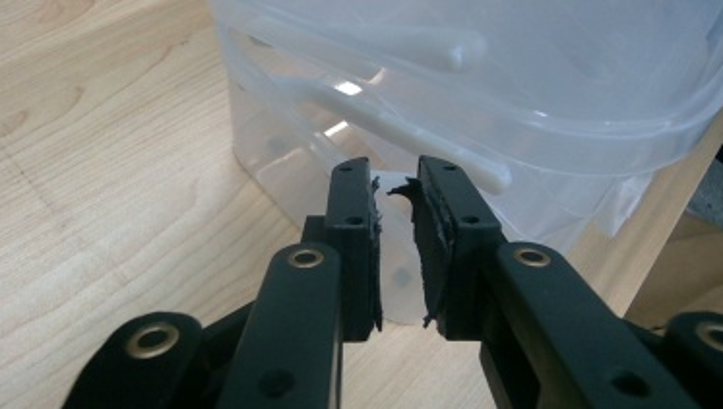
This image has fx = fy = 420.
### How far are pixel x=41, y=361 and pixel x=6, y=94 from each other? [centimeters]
roughly 16.3 centimeters

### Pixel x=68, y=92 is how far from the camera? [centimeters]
roughly 26.3 centimeters

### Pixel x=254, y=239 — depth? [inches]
roughly 10.0 inches

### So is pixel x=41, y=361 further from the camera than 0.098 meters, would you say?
yes

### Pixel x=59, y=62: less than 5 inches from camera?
no

